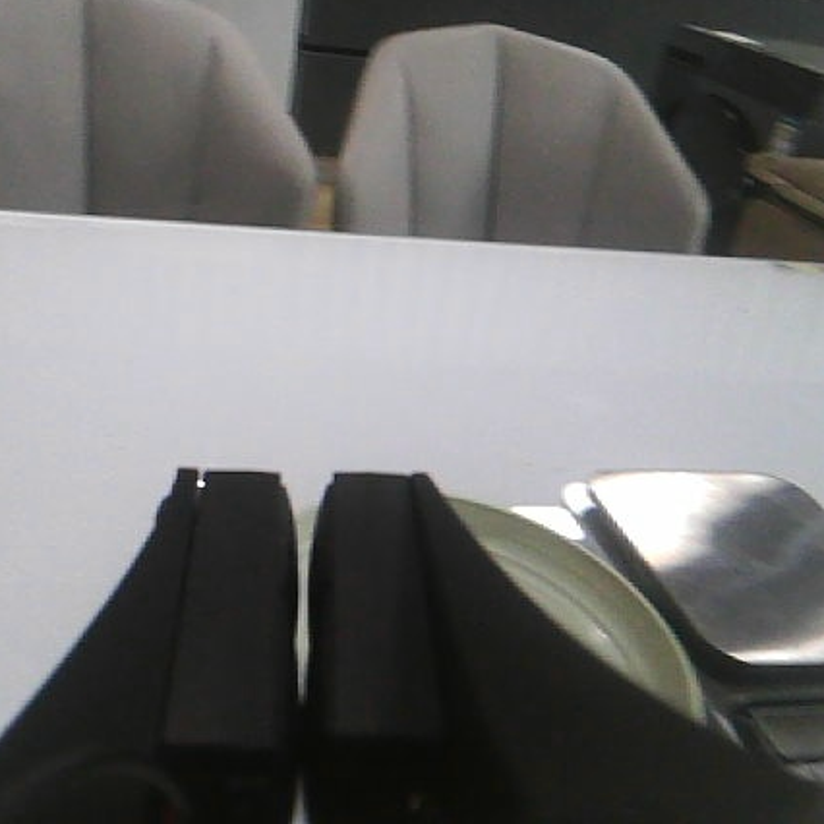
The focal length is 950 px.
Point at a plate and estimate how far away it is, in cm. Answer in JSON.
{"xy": [577, 590], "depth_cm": 47.3}
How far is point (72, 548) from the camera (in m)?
0.47
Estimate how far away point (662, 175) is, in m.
1.19
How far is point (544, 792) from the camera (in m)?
0.06
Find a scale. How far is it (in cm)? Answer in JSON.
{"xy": [799, 631], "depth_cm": 43.7}
